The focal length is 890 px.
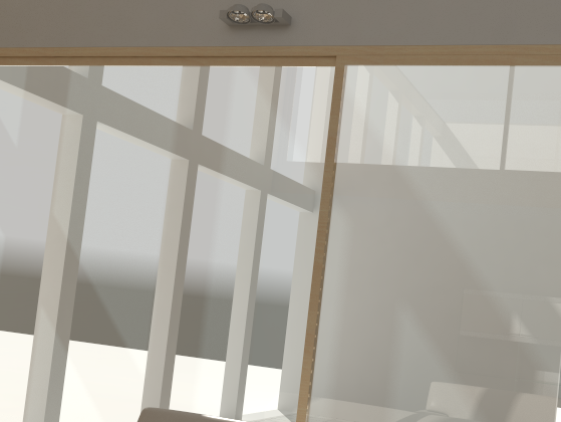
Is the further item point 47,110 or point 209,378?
point 47,110

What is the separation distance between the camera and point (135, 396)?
15.7ft

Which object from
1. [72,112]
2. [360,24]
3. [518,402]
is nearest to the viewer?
[518,402]

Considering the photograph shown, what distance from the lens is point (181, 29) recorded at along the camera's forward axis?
196 inches

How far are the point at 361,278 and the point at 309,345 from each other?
43 centimetres

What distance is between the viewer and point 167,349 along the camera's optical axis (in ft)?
15.6

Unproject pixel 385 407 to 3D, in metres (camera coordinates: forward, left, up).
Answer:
(4.23, -0.51, -0.94)

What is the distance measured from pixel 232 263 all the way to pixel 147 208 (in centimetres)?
61

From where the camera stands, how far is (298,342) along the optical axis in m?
4.48

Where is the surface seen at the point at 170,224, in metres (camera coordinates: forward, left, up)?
(4.85, 0.60, -0.07)

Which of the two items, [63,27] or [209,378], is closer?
[209,378]

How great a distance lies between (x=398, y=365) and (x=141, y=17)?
7.94ft

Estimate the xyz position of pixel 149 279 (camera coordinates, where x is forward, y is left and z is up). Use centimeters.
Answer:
(485, 72, -38)

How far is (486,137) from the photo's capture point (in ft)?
13.9

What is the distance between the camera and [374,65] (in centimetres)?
452

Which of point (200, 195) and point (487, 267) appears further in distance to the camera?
point (200, 195)

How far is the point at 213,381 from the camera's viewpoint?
4.62 m

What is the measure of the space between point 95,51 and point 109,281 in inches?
52.1

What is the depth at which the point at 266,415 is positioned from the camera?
14.7ft

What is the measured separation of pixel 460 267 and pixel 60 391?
92.1 inches

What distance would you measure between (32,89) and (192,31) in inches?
42.8

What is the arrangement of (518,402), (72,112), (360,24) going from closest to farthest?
(518,402), (360,24), (72,112)

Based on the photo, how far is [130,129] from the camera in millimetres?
5036
